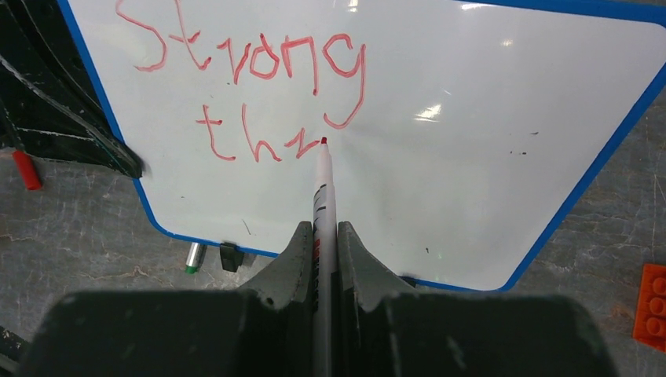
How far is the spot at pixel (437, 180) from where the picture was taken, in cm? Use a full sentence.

The photo places the spot at pixel (437, 180) at a depth of 20.8 centimetres.

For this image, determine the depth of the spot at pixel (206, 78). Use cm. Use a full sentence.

In this image, the depth of the spot at pixel (206, 78) is roughly 19.7 centimetres.

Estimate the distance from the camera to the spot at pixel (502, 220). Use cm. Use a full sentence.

From the lens, the spot at pixel (502, 220) is about 21.6 centimetres away.

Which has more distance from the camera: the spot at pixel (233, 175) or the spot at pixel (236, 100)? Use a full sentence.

Out of the spot at pixel (236, 100) and the spot at pixel (233, 175), the one further from the camera is the spot at pixel (233, 175).

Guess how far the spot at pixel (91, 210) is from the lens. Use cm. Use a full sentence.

The photo places the spot at pixel (91, 210) at a depth of 33.9 centimetres.

